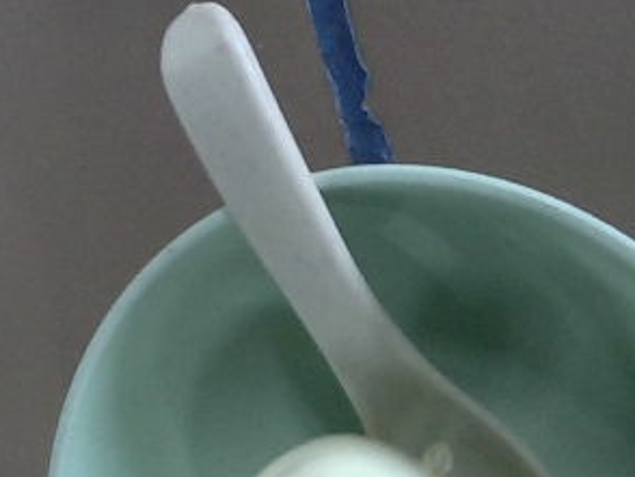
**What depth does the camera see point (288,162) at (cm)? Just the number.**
20.6

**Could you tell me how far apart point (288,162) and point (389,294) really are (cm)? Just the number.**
3.7

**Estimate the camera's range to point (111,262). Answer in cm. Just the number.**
25.9

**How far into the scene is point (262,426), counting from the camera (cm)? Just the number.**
22.5

